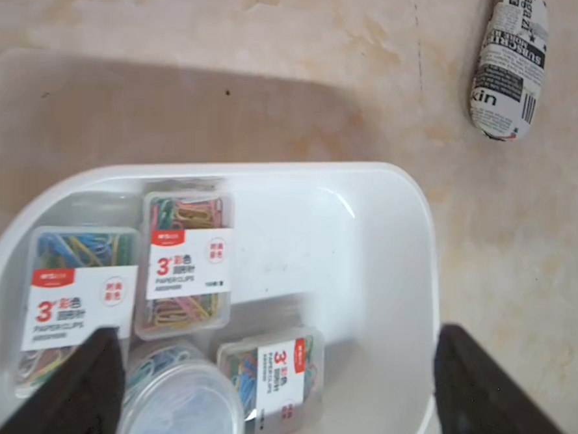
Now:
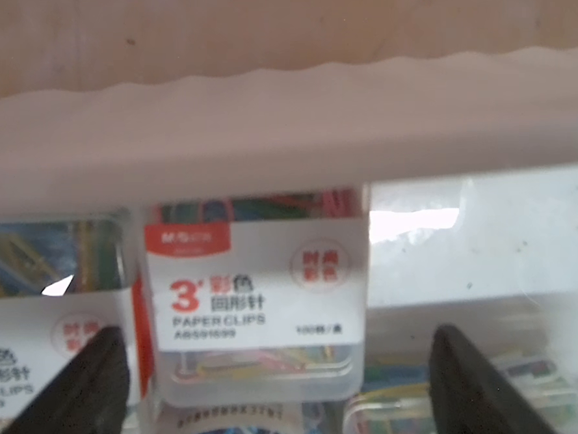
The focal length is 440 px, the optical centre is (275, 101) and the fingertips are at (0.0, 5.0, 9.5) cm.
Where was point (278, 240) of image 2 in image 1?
[202, 237]
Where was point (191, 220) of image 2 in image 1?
[170, 228]
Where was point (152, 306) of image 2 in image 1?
[148, 272]
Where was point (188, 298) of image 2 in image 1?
[164, 267]
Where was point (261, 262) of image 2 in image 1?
[194, 248]
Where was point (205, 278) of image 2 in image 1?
[172, 256]
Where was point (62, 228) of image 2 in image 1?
[114, 236]
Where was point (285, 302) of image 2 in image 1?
[202, 269]
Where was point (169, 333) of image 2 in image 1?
[153, 288]
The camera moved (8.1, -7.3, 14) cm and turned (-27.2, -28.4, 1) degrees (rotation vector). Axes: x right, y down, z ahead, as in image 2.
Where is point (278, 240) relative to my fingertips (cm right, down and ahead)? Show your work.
Same point in image 1: (202, 237)
Lens distortion: small
With the camera's turn undone = (202, 237) rotated by (27.2, 28.4, -1) degrees = (430, 19)
Parallax in y = 19 - 240 = -221 px
Pixels from centre = 19 - 101 = -82 px
Depth = (focal length * move down - pixels from centre * move ahead) / parallax = (440 * (-7.3) - (-82) * 14) / (-221) = (-3212 - (-1148)) / (-221) = -2064 / (-221) = 9.3 cm
Right of the camera = (x - centre x) * depth / focal length = (278 - 275) * 9.3 / 440 = 0.1 cm
Down from the camera = (y - centre y) * depth / focal length = (240 - 101) * 9.3 / 440 = 2.9 cm
Offset = (right, down, depth) - fingertips = (0.1, 2.9, 9.3) - (0.0, 5.0, 9.5) = (0.1, -2.1, -0.2) cm
Would the fingertips close on that exact spot? no
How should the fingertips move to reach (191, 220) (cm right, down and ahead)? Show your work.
Same point in image 1: (170, 228)
Lens distortion: small
With the camera's turn undone = (170, 228) rotated by (27.2, 28.4, -1) degrees = (397, 10)
Parallax in y = 10 - 220 = -210 px
Pixels from centre = 10 - 101 = -91 px
Depth = (focal length * move down - pixels from centre * move ahead) / parallax = (440 * (-7.3) - (-91) * 14) / (-210) = (-3212 - (-1274)) / (-210) = -1938 / (-210) = 9.2 cm
Right of the camera ~ -1.8 cm
Down from the camera ~ 2.3 cm
Offset = (right, down, depth) - fingertips = (-1.8, 2.3, 9.2) - (0.0, 5.0, 9.5) = (-1.8, -2.7, -0.3) cm
Would the fingertips close on that exact spot? no
